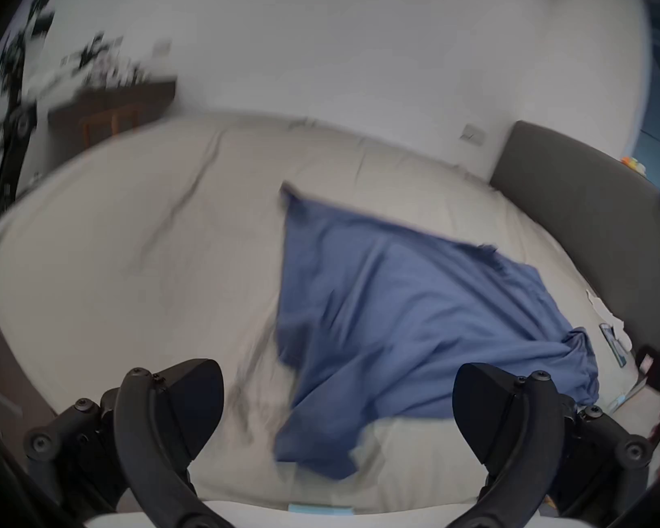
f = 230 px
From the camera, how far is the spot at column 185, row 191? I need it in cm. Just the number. 40.1
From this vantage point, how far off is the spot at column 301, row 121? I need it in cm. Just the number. 118.1
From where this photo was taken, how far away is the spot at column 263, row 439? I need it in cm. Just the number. 15.6
